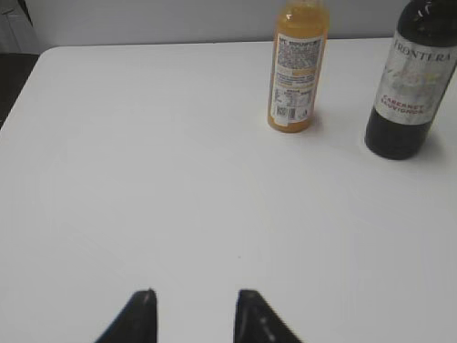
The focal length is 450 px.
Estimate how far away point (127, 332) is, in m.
0.093
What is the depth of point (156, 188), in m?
0.420
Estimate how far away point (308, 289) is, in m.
0.340
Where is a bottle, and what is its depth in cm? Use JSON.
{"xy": [433, 29], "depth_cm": 34.5}
